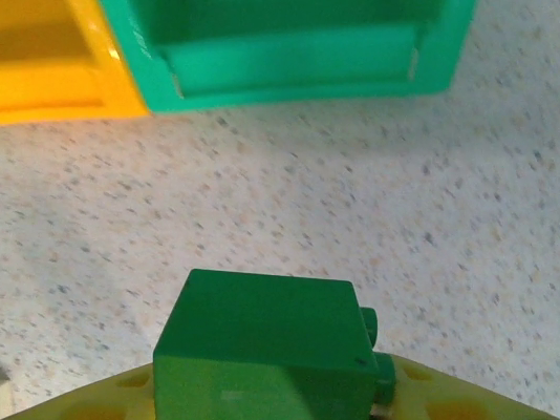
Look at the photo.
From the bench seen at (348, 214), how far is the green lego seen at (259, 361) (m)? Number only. 0.137
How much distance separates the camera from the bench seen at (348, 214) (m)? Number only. 0.196
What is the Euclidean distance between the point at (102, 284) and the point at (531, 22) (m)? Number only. 0.237
